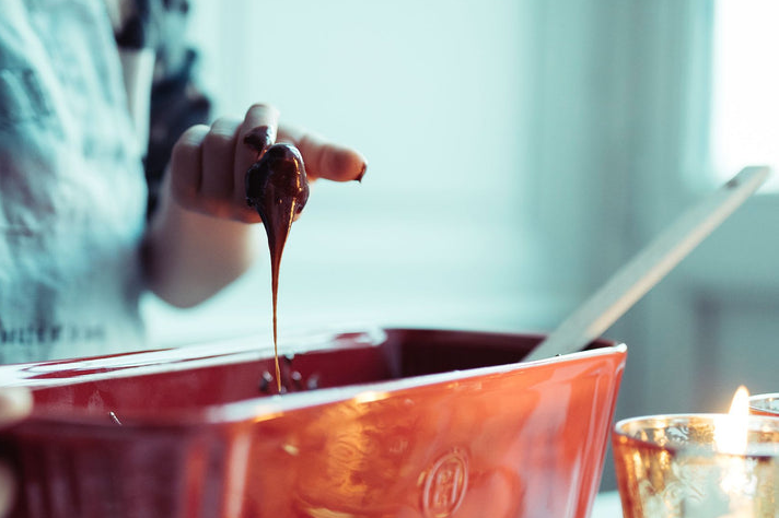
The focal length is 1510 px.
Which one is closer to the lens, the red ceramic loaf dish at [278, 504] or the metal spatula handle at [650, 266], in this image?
The red ceramic loaf dish.

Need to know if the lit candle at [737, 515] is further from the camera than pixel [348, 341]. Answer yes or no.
No.

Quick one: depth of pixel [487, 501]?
58.2 centimeters.

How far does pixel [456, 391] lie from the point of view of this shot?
55.4 centimeters.

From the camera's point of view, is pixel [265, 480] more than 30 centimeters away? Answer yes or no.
Yes.

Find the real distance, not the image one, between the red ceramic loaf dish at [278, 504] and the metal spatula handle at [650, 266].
26.3 centimeters.

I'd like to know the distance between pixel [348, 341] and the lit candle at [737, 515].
25.5 centimeters.

